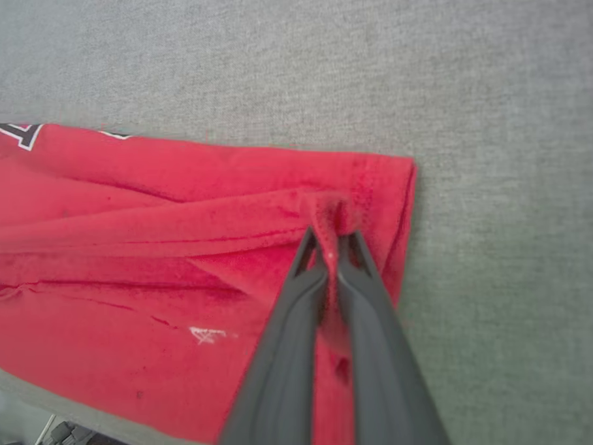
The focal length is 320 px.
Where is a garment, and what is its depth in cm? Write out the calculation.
Position in the image: (106, 240)
Opposite edges: (139, 421), (165, 140)
Size in the image = sqrt((165 - 139)^2 + (421 - 140)^2) = 282 px
Actual size ≈ 14.2 cm
Distance from the camera = focal length * actual size / size in the image = 320 * 14.2 / 282 = 16.1 cm
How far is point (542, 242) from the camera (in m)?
0.109
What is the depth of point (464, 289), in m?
0.116
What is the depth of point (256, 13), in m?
0.163
